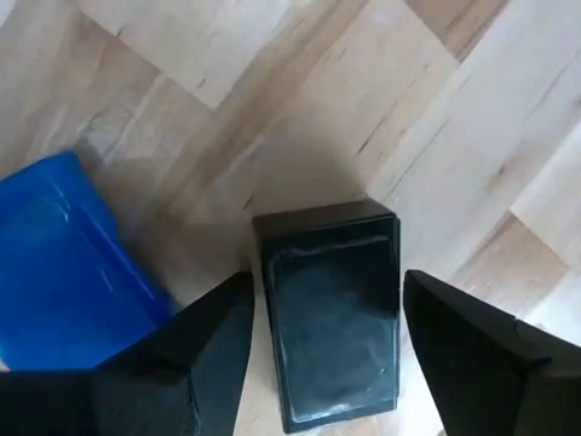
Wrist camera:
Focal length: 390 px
Operator: In this image, is the blue block at <19, 259> less than 5 cm from the tips of the fingers? Reply YES or NO.
Robot: NO.
Operator: What is the current distance between the fingertips and the black block at <329, 246> (cm)? A rough figure will do.
Robot: 2
